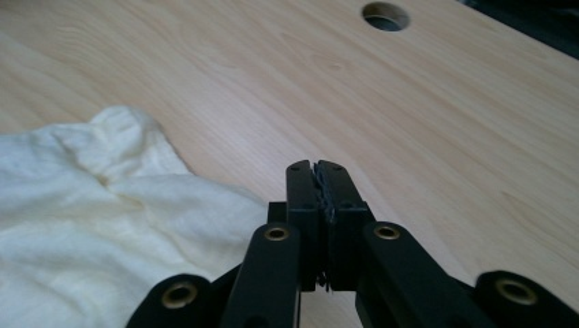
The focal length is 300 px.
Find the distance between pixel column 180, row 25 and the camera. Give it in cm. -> about 27 cm
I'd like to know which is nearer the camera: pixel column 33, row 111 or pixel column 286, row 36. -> pixel column 33, row 111
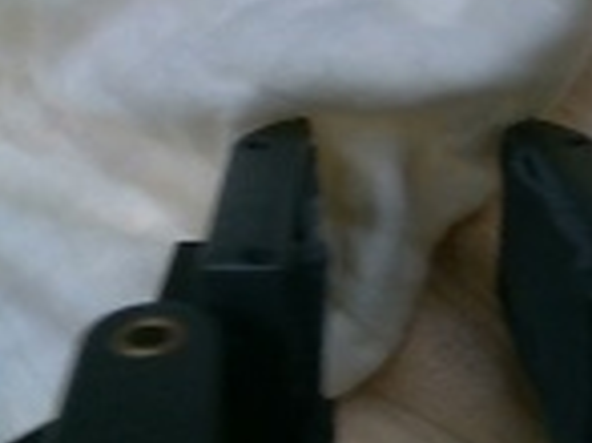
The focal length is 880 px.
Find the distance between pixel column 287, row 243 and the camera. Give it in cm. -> about 7 cm
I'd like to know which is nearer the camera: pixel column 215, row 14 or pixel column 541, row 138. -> pixel column 541, row 138
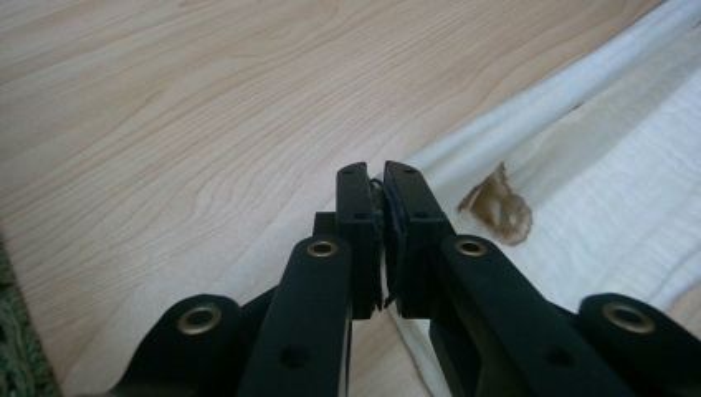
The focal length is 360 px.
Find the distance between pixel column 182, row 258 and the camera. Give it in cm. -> about 16 cm
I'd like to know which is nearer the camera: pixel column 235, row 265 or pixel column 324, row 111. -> pixel column 235, row 265
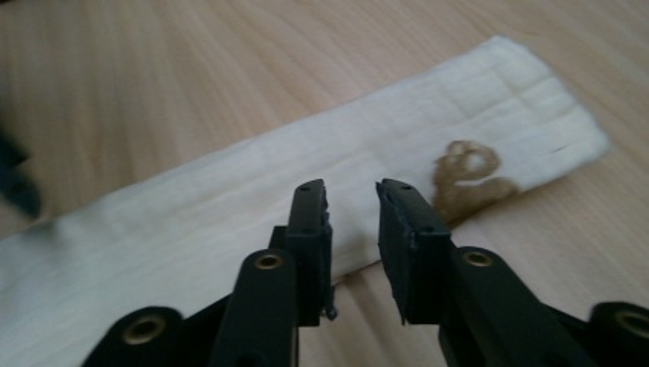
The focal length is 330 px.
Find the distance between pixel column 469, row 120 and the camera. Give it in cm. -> about 15 cm
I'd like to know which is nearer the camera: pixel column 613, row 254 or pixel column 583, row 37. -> pixel column 613, row 254
